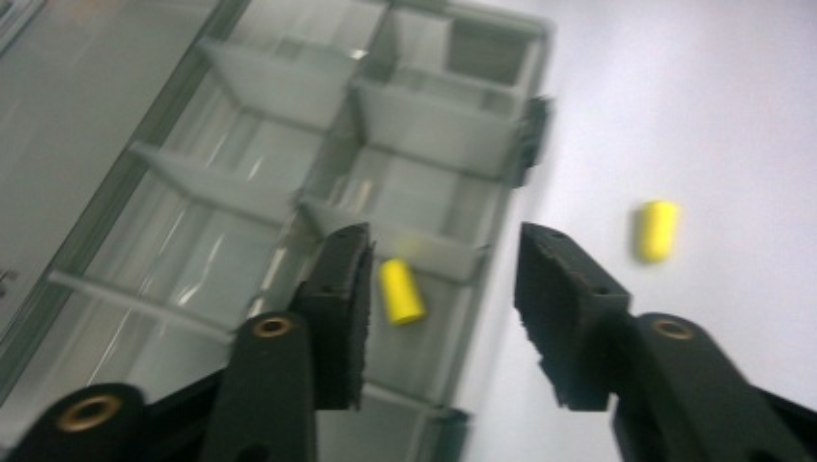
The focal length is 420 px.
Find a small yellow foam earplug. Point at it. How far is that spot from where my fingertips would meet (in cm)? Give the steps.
Where the fingertips would meet: at (446, 255), depth ≈ 11.2 cm
Small yellow foam earplug: at (403, 303), depth ≈ 14.9 cm
Forward = object depth − fingertip depth = 14.9 − 11.2 = 3.7 cm
Right of the fingertips ≈ -1.2 cm
Down from the fingertips ≈ 1.9 cm
Total distance = √(forward² + right² + down²) = √(3.7² + (-1.2)² + 1.9²) = 4.3 cm
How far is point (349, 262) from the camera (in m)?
0.084
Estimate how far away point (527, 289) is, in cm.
9.3
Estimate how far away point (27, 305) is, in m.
0.124
